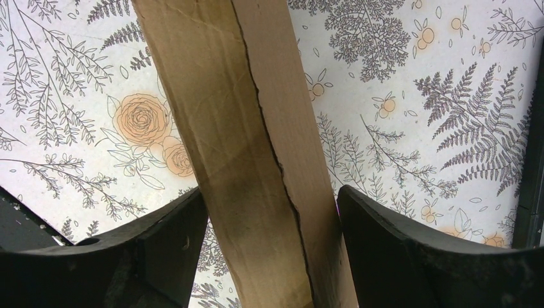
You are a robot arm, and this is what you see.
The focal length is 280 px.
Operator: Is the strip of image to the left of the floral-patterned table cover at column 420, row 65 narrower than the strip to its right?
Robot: No
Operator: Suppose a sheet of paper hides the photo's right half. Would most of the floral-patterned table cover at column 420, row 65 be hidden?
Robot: Yes
